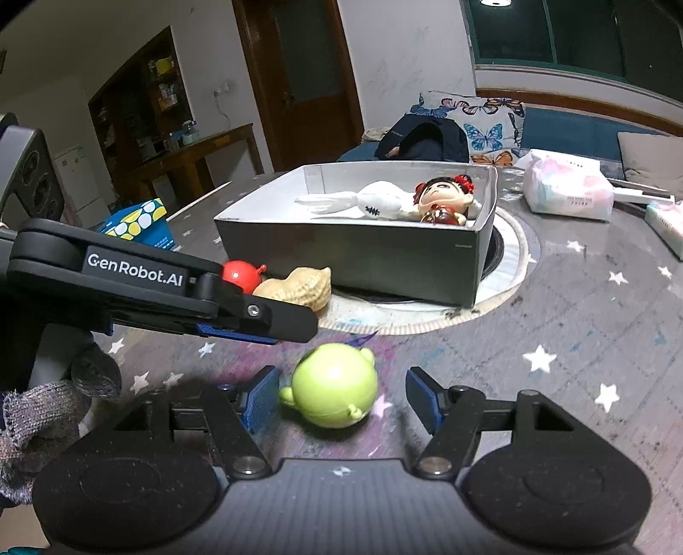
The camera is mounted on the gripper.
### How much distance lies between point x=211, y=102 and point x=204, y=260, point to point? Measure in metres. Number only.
3.01

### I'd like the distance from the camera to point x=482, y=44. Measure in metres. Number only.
1.71

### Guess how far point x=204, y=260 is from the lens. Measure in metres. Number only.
0.10

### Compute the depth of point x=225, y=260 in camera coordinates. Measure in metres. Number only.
0.41

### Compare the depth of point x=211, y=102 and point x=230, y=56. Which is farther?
point x=211, y=102

